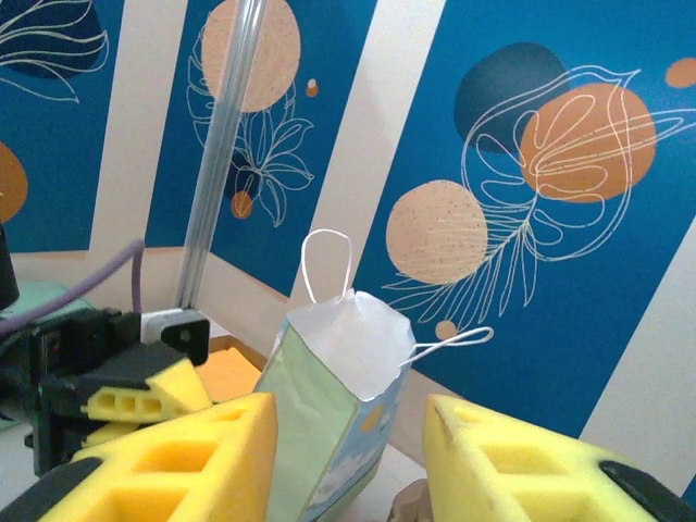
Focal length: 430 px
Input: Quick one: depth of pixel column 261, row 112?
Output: 87.2 centimetres
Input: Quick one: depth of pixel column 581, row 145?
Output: 57.6 centimetres
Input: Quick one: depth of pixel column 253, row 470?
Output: 7.4 centimetres
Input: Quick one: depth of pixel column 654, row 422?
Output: 54.9 centimetres
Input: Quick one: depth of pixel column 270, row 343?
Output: 89.4 centimetres
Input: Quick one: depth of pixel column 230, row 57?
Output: 86.3 centimetres
